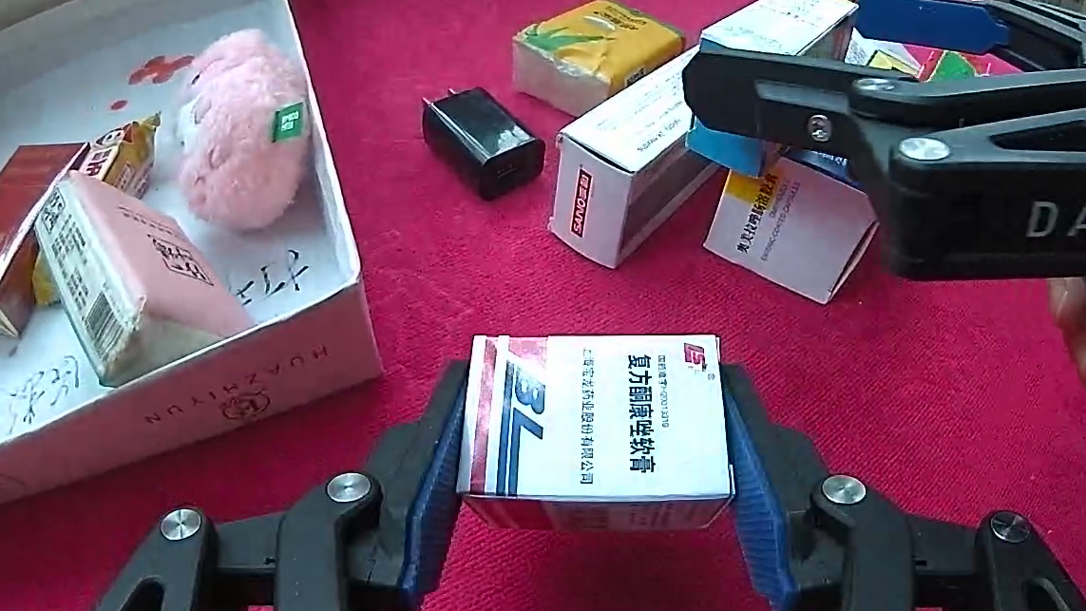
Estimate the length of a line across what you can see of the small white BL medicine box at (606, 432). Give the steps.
Actual size ≈ 4.7 cm
Edge pixels: (464, 432), (725, 432)
Size in pixels = 725 - 464 = 261 px
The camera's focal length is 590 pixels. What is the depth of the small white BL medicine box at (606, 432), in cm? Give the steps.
Depth = focal length * actual size / size in pixels = 590 * 4.7 / 261 = 10.6 cm
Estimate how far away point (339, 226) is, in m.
0.148
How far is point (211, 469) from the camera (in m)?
0.126
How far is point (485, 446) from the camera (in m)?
0.098
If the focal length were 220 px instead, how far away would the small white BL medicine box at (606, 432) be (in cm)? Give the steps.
Depth = focal length * actual size / size in pixels = 220 * 4.7 / 261 = 4.0 cm
